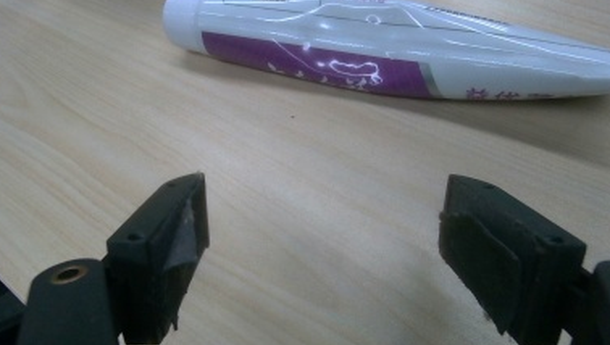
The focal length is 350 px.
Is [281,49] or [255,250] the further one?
[281,49]

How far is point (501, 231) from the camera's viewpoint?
0.249 feet

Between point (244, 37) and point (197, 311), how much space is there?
0.378 ft

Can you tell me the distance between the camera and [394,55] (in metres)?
0.141

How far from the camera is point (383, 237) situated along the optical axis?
129 mm

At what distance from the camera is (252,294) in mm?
124

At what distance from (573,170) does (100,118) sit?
8.11 inches

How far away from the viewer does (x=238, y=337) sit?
0.118m

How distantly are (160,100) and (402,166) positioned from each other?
0.392ft

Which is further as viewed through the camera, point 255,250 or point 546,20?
point 546,20

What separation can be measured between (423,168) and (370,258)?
42 millimetres

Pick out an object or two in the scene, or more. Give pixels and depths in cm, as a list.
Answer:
- toothpaste tube (386, 54): 14.2 cm

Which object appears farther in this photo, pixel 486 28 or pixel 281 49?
pixel 281 49

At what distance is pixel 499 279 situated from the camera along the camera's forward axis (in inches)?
2.98

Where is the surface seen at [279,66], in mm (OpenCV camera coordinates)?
(-12, -49, 161)

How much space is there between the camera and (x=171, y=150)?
0.513 ft

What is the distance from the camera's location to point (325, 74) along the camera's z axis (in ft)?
0.510

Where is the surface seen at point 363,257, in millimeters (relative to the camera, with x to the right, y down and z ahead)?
(21, 30, 126)
